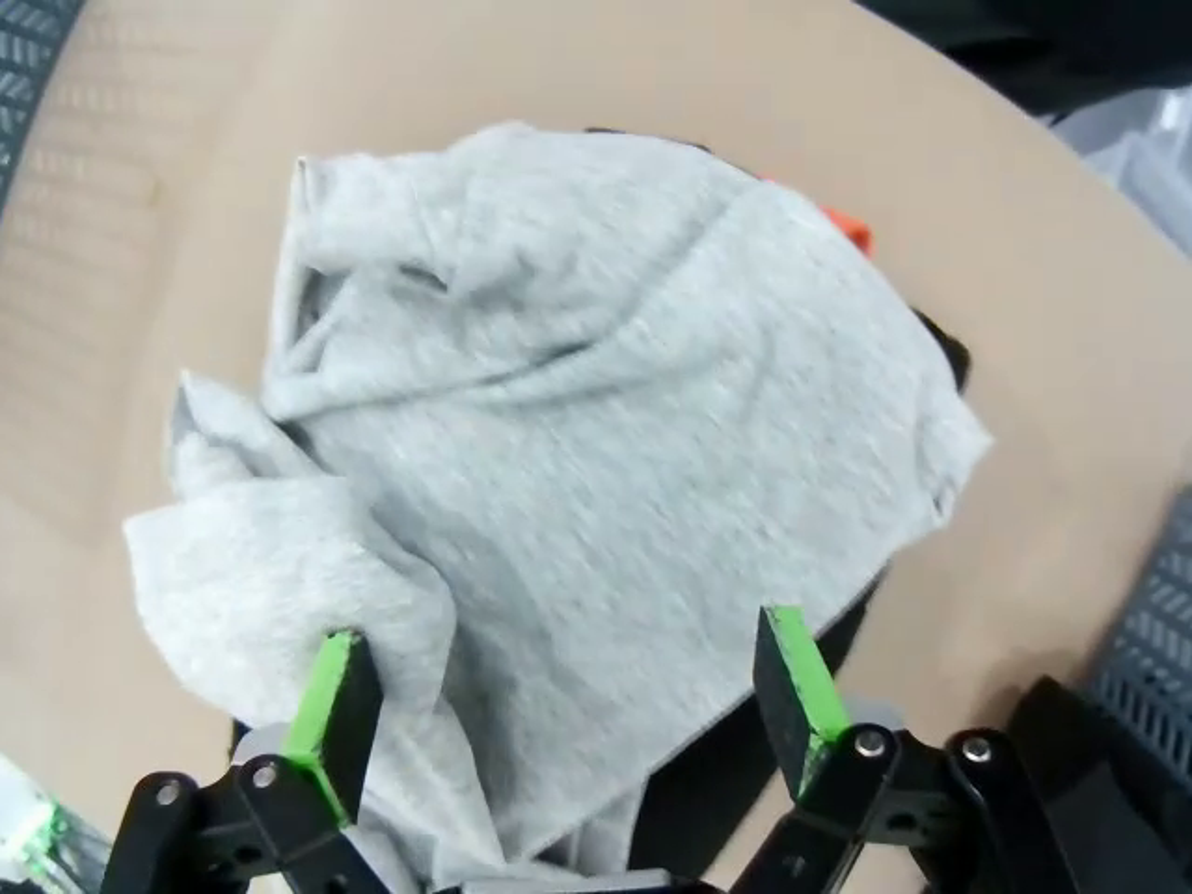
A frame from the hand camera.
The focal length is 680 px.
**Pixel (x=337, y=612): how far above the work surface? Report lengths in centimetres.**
13.6 cm

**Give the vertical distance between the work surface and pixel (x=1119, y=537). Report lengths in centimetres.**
0.0 cm

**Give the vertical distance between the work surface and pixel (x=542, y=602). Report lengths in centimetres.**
10.9 cm

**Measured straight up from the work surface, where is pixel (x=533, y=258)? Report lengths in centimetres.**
12.3 cm

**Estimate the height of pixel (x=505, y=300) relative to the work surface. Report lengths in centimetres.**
11.5 cm

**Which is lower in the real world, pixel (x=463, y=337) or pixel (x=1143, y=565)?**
pixel (x=1143, y=565)

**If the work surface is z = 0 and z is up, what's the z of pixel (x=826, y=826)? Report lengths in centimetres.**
18.8 cm

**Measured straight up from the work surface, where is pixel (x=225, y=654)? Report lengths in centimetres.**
12.9 cm

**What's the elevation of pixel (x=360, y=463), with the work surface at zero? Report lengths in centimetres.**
10.2 cm

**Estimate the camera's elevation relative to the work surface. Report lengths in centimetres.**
25.3 cm

